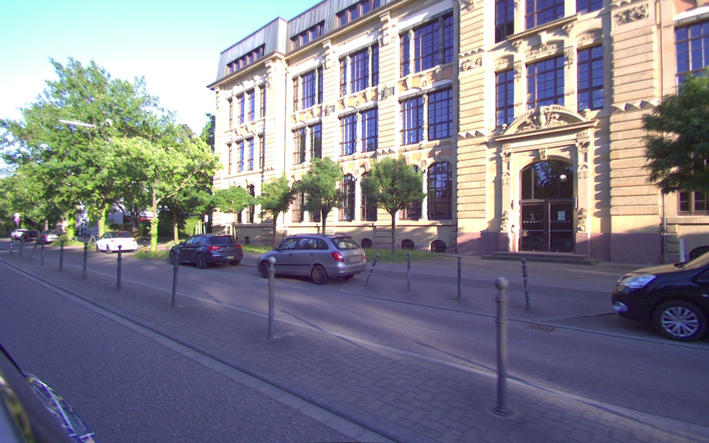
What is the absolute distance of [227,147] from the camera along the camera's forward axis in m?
38.0

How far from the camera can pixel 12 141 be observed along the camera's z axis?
25084 millimetres

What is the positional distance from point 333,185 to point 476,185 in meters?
8.00

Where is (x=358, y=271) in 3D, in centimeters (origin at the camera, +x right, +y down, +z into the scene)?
(30, 154, 1140)

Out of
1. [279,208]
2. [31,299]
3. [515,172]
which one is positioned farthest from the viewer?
[279,208]

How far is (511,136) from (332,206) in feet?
33.5

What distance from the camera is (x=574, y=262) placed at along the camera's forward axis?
15.6 metres

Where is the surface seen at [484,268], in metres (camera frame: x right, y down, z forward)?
(5.39, 1.85, 14.66)

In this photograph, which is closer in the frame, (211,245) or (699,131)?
(699,131)

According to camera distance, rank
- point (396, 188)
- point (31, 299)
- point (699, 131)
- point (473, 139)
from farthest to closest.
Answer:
point (473, 139) → point (396, 188) → point (699, 131) → point (31, 299)

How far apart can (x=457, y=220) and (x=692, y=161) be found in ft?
39.2

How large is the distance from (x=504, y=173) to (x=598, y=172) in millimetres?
4146

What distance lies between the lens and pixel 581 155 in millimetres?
17317

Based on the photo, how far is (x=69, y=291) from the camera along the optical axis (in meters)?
8.26

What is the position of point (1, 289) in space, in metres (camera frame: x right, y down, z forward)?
(-8.30, 1.60, 8.79)

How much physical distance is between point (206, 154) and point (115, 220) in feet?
174

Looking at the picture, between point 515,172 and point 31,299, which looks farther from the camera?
point 515,172

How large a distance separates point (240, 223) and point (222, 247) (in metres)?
20.2

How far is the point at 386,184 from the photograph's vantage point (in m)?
17.6

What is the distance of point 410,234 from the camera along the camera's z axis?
78.0ft

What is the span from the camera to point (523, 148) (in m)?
19.0

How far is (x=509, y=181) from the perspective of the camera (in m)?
19.3

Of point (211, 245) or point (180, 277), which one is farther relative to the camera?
point (211, 245)
